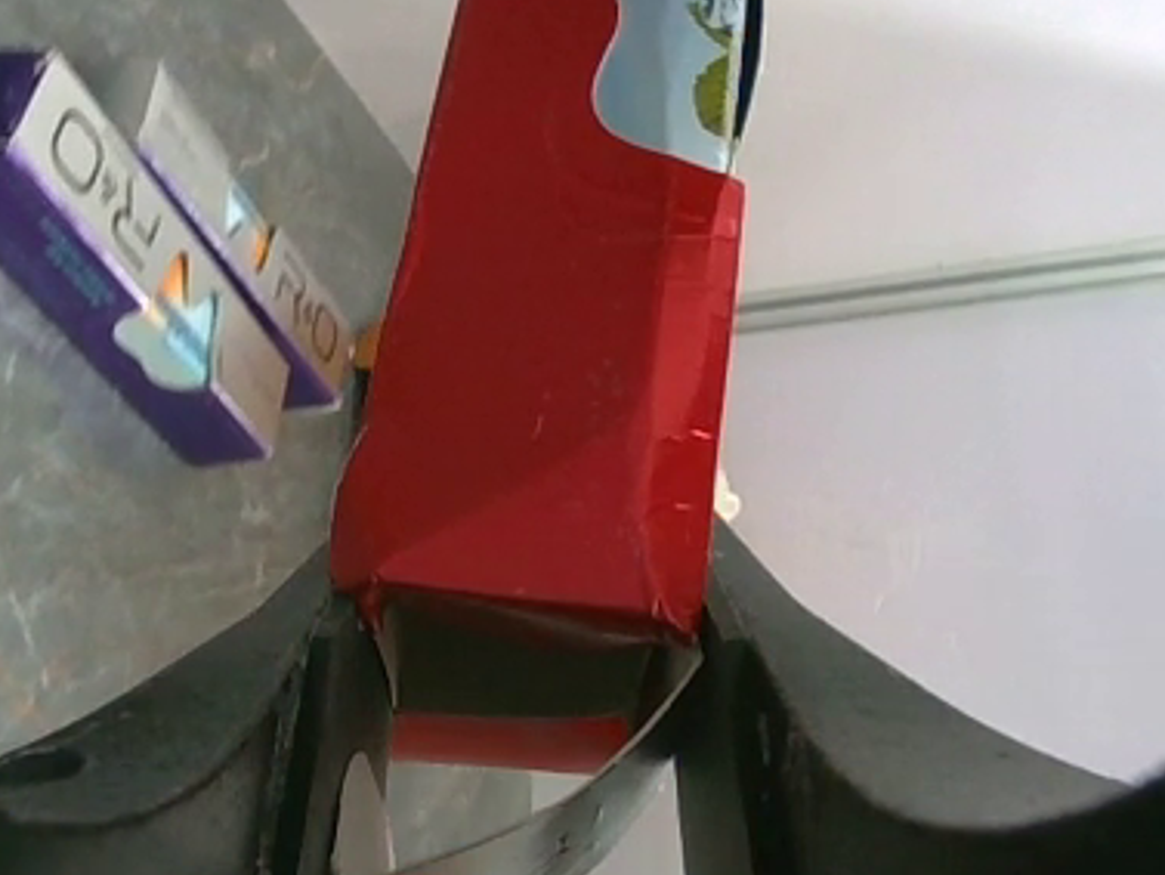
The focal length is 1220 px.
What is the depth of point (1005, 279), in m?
1.040
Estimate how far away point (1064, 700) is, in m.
0.924
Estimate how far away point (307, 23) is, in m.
0.714
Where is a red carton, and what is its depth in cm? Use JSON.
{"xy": [533, 471], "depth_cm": 11.7}
